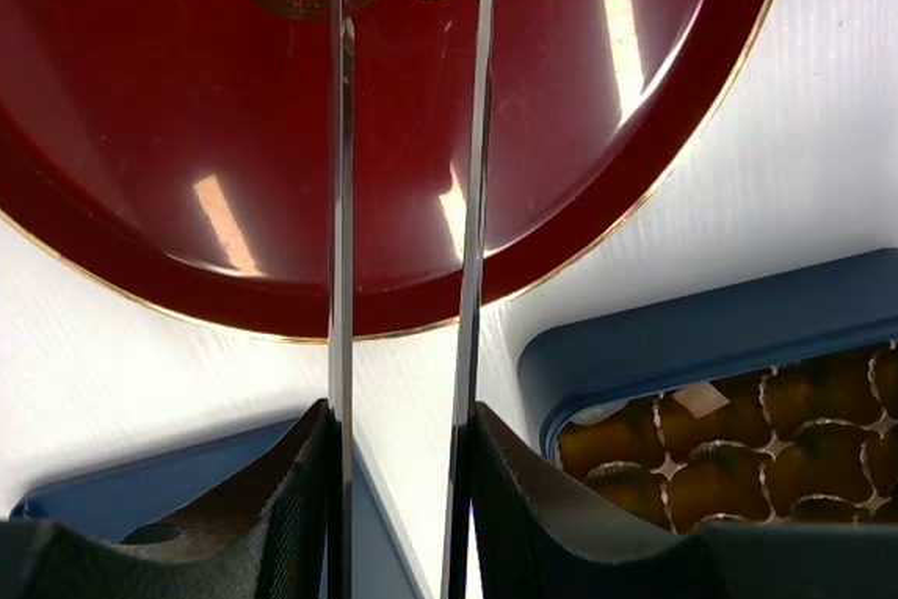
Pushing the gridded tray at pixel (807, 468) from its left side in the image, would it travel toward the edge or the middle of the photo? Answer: the edge
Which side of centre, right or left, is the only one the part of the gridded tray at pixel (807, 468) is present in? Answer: right
